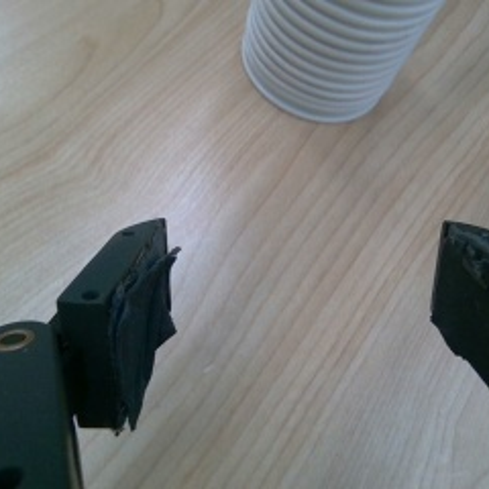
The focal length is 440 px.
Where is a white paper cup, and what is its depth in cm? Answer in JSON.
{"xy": [327, 49], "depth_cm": 16.6}
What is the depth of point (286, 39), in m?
0.17
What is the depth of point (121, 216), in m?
0.17
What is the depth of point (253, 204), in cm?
17.9
